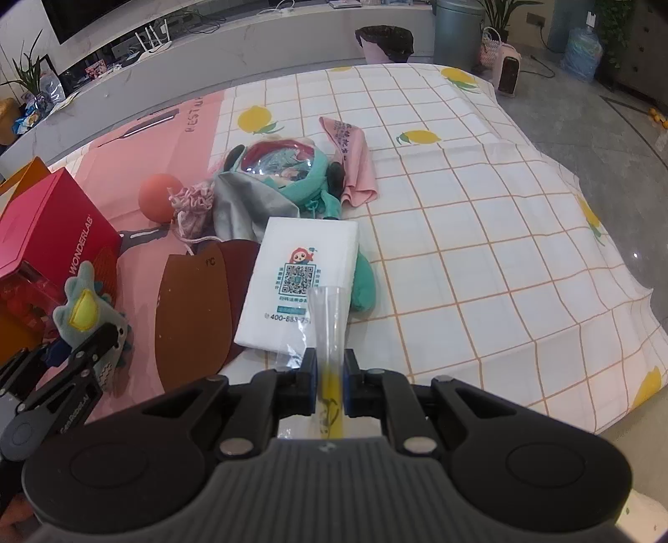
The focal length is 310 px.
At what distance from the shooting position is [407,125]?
0.344 m

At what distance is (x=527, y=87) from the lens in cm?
117.0

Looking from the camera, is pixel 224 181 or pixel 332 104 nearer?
pixel 224 181

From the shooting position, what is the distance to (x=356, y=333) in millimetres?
225

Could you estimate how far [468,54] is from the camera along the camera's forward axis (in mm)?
1137

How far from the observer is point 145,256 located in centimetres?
28.5

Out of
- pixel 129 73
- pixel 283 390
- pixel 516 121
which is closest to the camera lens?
pixel 283 390

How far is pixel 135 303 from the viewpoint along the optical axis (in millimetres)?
258

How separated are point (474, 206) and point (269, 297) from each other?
20.7 centimetres

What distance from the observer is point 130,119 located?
4.406 ft

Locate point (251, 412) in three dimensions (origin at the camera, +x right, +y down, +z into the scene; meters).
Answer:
(-0.019, 0.031, 0.069)

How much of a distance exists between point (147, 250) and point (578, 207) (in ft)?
1.558

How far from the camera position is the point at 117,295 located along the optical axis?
265mm

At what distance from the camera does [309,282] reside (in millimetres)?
211

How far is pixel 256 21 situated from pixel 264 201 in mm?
1518

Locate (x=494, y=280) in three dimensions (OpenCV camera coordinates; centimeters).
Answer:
(13.7, -0.1, 23.5)

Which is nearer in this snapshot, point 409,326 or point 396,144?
point 409,326

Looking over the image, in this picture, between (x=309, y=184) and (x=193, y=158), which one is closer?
(x=309, y=184)

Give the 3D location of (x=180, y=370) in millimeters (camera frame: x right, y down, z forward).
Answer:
(-116, 70, 218)

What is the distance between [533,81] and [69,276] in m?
2.052

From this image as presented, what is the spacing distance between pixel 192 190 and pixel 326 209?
0.377ft

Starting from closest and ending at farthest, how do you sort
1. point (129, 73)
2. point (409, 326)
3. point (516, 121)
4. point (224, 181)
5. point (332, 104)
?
point (409, 326) → point (224, 181) → point (332, 104) → point (516, 121) → point (129, 73)

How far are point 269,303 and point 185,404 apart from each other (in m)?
0.140
